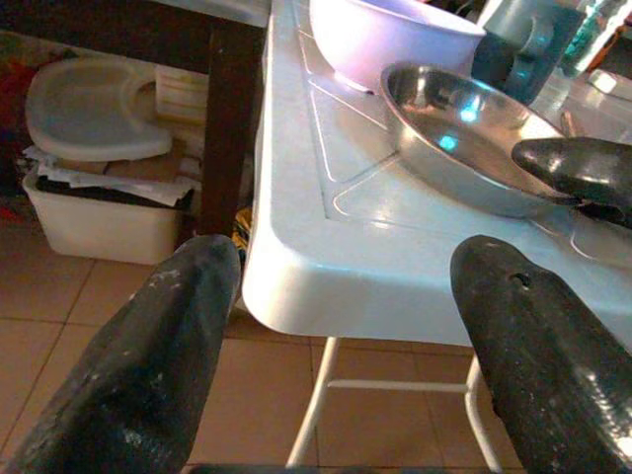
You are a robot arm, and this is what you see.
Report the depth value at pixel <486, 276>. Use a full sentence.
The camera sees pixel <486, 276> at a depth of 86mm.
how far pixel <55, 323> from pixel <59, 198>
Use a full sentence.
Between pixel <55, 323> and pixel <59, 198>, the distance is 261mm.
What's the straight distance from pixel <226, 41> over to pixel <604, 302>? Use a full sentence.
The actual distance between pixel <226, 41> and pixel <604, 302> is close to 470mm.
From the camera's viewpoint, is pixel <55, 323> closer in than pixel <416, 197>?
no
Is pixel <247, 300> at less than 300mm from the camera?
yes
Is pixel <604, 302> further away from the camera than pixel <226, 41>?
no
